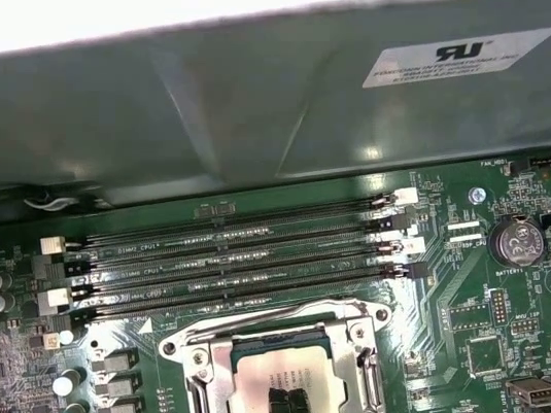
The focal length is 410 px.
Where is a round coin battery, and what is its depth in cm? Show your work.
Position in the image: (513, 242)
Endpoints: (515, 267), (518, 216)
Size in pixels = sqrt((518 - 515)^2 + (267 - 216)^2) = 51 px
Physical size: about 2.2 cm
Depth = focal length * physical size / size in pixels = 410 * 2.2 / 51 = 17.7 cm
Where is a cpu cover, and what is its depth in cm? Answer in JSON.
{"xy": [207, 387], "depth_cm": 17.1}
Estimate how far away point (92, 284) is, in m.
0.173
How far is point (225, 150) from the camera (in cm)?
12.1
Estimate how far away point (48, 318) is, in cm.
17.4
